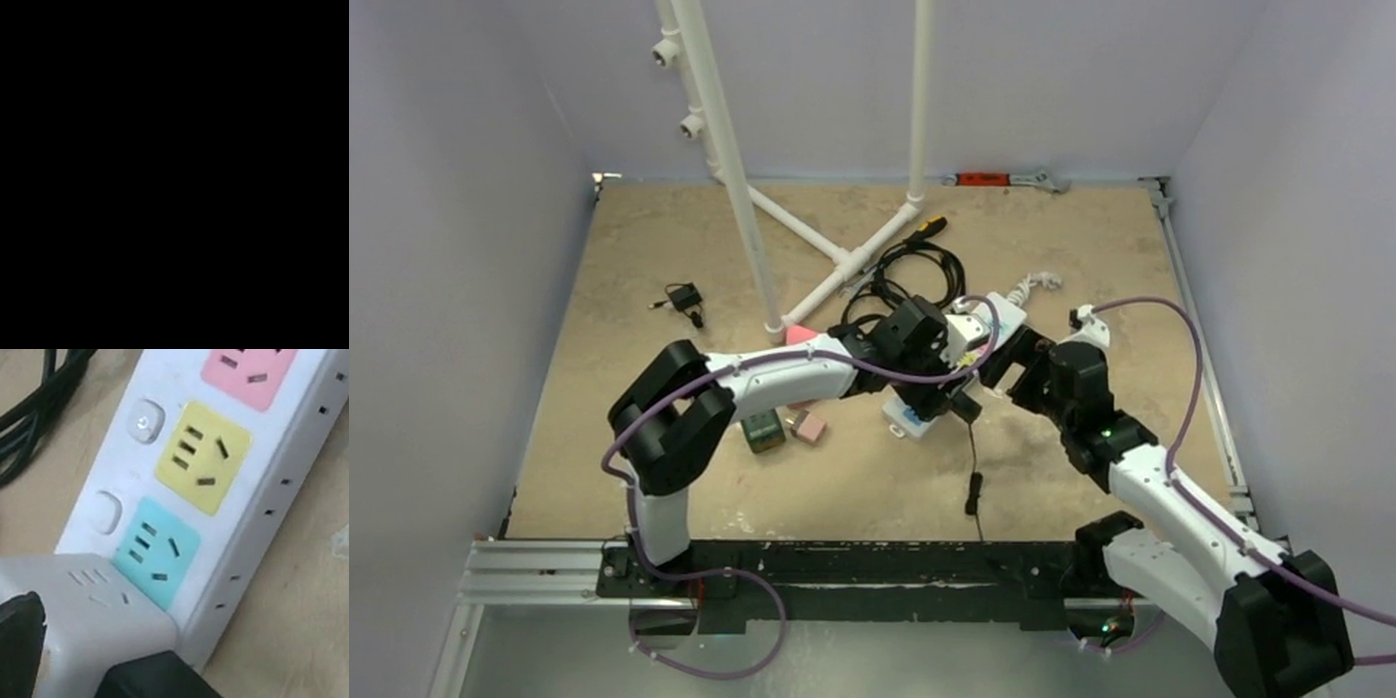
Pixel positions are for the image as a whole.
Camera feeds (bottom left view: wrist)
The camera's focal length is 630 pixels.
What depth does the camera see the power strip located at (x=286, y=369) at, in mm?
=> approx. 209 millimetres
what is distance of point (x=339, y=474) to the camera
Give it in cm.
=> approx. 23 centimetres
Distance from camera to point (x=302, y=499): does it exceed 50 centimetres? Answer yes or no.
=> no
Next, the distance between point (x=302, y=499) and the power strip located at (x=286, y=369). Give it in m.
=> approx. 0.05 metres
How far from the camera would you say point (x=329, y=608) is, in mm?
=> approx. 230 millimetres
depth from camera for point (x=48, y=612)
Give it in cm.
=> approx. 20 centimetres
